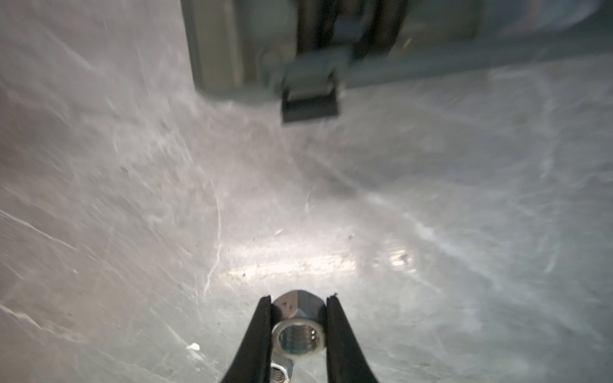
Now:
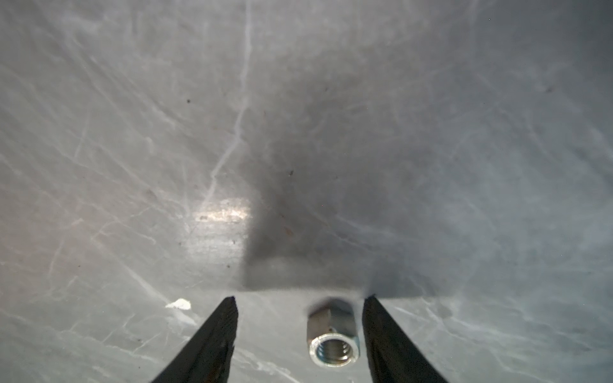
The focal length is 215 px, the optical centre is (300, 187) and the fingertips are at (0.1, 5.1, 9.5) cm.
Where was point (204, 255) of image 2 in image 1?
[206, 317]
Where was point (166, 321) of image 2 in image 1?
[186, 358]
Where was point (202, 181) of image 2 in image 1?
[203, 279]
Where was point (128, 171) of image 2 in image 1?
[170, 276]
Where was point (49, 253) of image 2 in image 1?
[129, 317]
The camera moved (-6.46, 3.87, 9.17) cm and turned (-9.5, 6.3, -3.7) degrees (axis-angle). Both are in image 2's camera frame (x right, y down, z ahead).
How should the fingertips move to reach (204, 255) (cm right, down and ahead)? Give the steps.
Same point in image 1: (206, 317)
Lens distortion: small
With the camera's turn undone = (206, 317) rotated by (9.5, -6.3, 3.7) degrees = (178, 271)
Disparity in x = 178 - 204 = -26 px
Pixels from centre = 178 - 300 = -122 px
Depth = (focal length * move right - pixels from centre * move ahead) / disparity = (215 * (-6.46) - (-122) * 9.17) / (-26) = (-1388.9 - (-1118.74)) / (-26) = -270.16 / (-26) = 10.4 cm
Right of the camera ~ -4.6 cm
Down from the camera ~ 3.1 cm
Offset = (right, down, depth) - fingertips = (-4.6, 3.1, 10.4) - (0.1, 5.1, 9.5) = (-4.7, -2.0, 0.9) cm
Between the fingers? no
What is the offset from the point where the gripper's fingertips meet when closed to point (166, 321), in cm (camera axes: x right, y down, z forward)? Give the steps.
Same point in image 1: (186, 358)
Lens distortion: small, but non-square pixels can throw off triangulation
Depth by eye ~ 11.5 cm
Right of the camera ~ -7.2 cm
Down from the camera ~ 6.7 cm
Offset = (right, down, depth) - fingertips = (-7.2, 6.7, 11.5) - (0.1, 5.1, 9.5) = (-7.3, 1.6, 2.0) cm
Between the fingers? no
